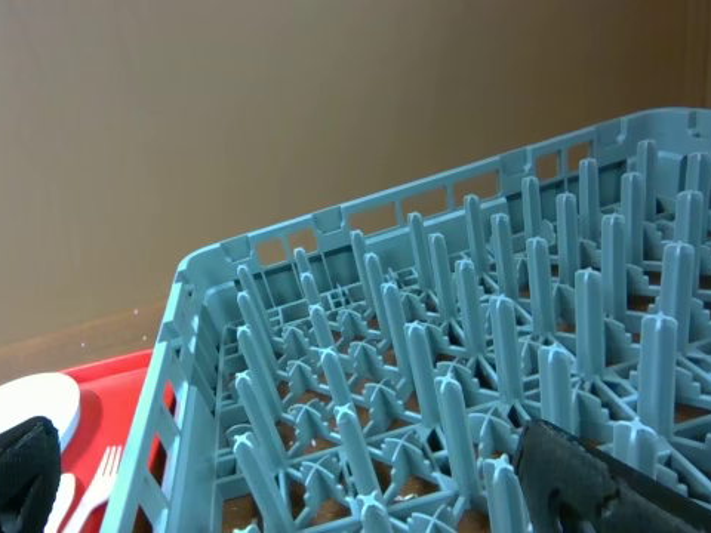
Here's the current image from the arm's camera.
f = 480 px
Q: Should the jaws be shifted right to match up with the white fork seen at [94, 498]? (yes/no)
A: no
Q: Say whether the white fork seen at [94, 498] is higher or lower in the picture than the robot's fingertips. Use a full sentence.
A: The white fork seen at [94, 498] is lower in the picture.
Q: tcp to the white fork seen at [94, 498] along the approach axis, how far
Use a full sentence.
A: To be level with the white fork seen at [94, 498], the gripper must still advance 171 millimeters.
